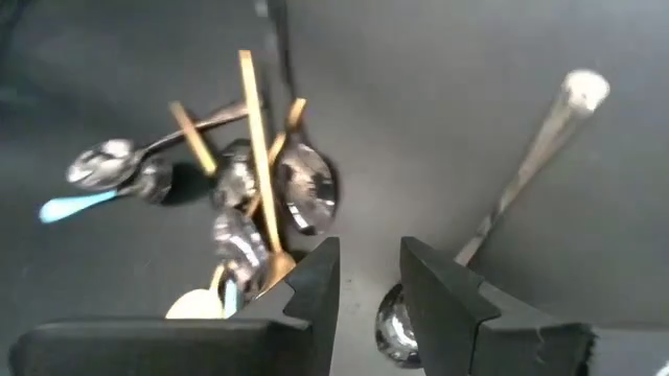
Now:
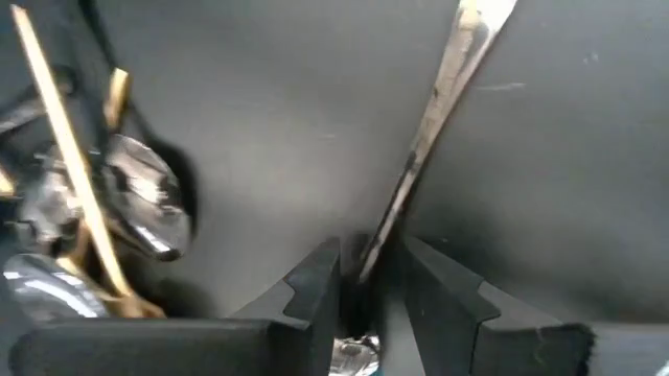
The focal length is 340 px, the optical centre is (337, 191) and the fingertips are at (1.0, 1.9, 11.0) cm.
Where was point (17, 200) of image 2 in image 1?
[216, 177]
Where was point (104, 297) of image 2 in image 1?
[267, 250]
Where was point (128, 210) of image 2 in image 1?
[288, 194]
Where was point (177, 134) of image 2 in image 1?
[331, 148]
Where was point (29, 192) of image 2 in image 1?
[223, 174]
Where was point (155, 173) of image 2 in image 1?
[312, 171]
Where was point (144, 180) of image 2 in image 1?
[304, 175]
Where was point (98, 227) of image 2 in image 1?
[267, 202]
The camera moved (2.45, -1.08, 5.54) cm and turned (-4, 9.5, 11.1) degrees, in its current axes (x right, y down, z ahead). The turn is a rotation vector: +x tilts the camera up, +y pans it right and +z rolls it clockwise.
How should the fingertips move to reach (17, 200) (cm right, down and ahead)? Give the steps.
Match in image 1: (216, 177)
Lens distortion: small
With the camera's turn undone = (216, 177) rotated by (4, -9.5, -11.1) degrees = (145, 182)
Parallax in x = 145 − 17 = 128 px
Pixels from centre = 145 − 337 = -192 px
Depth = (focal length × move right − pixels from centre × move ahead) / parallax = (340 × 2.45 − (-192) × 5.54) / 128 = (833 − (-1063.68)) / 128 = 1896.68 / 128 = 14.8 cm
Right of the camera ≈ -14.2 cm
Down from the camera ≈ 0.4 cm
From the fingertips = (right, down, depth) − fingertips = (-14.2, 0.4, 14.8) − (1.0, 1.9, 11.0) = (-15.2, -1.5, 3.8) cm
Between the fingers? no
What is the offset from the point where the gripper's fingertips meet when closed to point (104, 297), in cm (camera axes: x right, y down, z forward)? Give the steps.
Match in image 1: (267, 250)
Lens distortion: small
With the camera's turn undone = (267, 250) rotated by (4, -9.5, -11.1) degrees = (218, 246)
Parallax in x = 218 − 104 = 114 px
Pixels from centre = 218 − 337 = -119 px
Depth = (focal length × move right − pixels from centre × move ahead) / parallax = (340 × 2.45 − (-119) × 5.54) / 114 = (833 − (-659.26)) / 114 = 1492.26 / 114 = 13.1 cm
Right of the camera = (x − centre x) × depth / focal length = (104 − 337) × 13.1 / 340 = -9.0 cm
Down from the camera = (y − centre y) × depth / focal length = (297 − 191) × 13.1 / 340 = 4.1 cm
From the fingertips = (right, down, depth) − fingertips = (-9.0, 4.1, 13.1) − (1.0, 1.9, 11.0) = (-10.0, 2.2, 2.1) cm
Between the fingers? no
